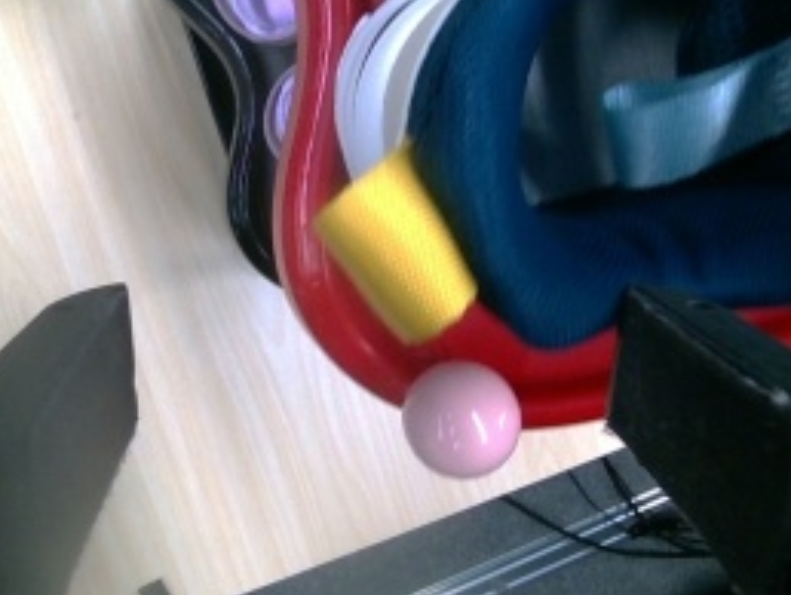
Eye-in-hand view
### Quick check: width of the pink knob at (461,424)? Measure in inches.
around 1.2 inches

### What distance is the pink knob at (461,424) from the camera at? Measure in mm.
around 169 millimeters

